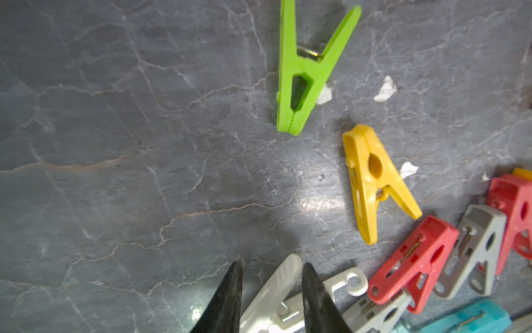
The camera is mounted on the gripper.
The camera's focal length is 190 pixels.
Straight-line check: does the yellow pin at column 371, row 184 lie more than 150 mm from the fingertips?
no
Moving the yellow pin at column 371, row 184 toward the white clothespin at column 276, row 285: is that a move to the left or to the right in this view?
left
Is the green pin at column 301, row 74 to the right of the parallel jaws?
yes
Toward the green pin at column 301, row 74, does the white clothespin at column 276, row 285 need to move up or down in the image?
up
